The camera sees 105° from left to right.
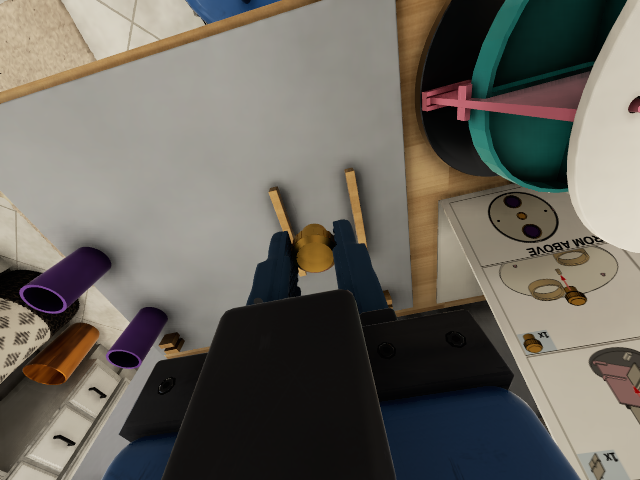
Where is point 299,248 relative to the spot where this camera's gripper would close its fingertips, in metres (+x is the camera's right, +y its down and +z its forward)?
(-0.008, 0.002, -0.016)

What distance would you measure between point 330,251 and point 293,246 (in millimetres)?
22

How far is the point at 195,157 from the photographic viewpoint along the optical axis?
0.888ft

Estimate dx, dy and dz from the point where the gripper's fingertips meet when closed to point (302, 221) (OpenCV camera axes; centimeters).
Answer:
(-1.9, -2.6, 15.9)

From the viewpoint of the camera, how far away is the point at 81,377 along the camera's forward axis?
1.471 m

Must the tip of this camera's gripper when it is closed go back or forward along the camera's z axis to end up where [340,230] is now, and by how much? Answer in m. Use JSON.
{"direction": "back", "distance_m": 0.021}

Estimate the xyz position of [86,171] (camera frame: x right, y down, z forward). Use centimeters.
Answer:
(-26.1, -7.6, 27.4)

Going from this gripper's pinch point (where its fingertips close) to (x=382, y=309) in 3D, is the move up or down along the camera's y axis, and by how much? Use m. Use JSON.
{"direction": "down", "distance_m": 0.022}

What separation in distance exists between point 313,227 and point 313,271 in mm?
27

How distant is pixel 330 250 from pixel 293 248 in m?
0.022

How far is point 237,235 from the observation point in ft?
1.064

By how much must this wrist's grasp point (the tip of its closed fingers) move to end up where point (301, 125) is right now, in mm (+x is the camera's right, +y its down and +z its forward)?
(-16, -123, 99)

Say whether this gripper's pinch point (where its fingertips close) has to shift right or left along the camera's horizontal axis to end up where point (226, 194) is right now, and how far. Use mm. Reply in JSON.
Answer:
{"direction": "left", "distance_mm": 108}

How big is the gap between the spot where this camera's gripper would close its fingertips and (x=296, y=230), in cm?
16.8

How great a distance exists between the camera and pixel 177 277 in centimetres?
35.8

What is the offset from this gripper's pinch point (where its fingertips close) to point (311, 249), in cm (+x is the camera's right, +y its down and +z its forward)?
(-0.1, 0.3, -1.6)

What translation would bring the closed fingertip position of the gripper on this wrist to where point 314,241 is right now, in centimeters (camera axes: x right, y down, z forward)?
(0.0, -0.2, -1.8)

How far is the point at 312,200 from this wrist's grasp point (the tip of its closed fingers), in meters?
0.153

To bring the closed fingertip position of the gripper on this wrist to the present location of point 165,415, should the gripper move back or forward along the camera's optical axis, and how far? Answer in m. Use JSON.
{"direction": "back", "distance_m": 0.097}

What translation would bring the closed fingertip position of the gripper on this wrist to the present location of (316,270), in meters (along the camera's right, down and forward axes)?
(0.001, 0.016, -0.008)
